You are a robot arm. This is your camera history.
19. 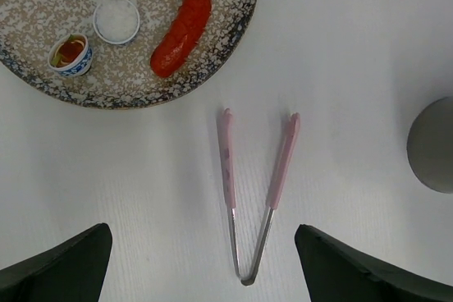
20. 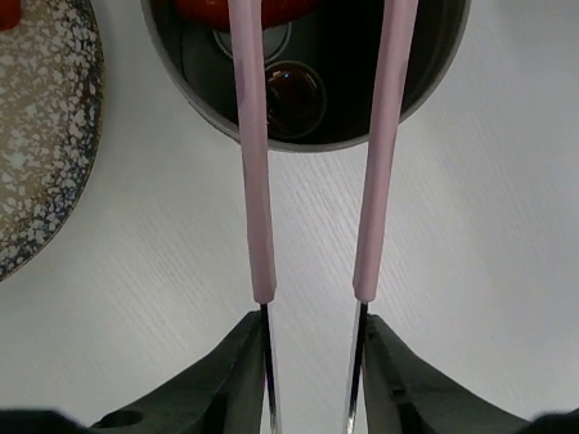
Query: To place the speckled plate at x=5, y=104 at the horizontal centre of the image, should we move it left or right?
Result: right
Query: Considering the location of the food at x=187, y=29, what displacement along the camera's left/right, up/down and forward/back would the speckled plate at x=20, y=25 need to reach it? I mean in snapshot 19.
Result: right 15.9 cm, then down 1.1 cm, then back 1.3 cm
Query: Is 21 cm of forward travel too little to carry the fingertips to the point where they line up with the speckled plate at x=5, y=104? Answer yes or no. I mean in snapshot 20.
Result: no
